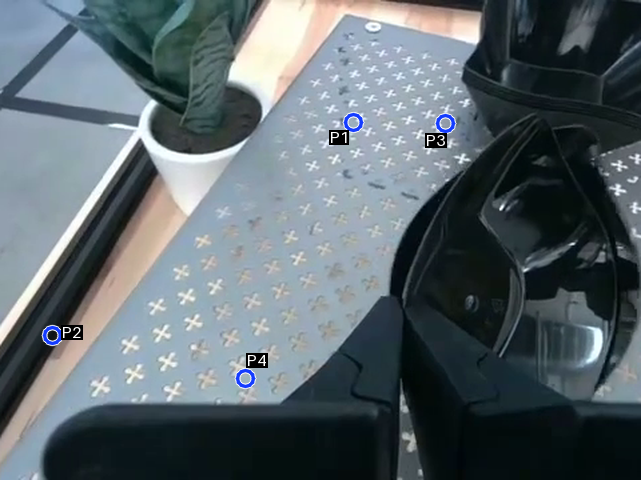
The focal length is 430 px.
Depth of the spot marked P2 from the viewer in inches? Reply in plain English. Its depth is about 12.1 in.
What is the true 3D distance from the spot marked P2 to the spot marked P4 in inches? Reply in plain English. The distance is about 8.7 in.
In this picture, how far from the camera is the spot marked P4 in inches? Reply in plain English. Around 5.9 in.
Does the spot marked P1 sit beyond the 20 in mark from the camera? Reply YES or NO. NO
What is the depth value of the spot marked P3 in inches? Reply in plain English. It's about 8.5 in away.
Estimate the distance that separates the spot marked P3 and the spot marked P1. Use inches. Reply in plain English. 1.9 in or so.
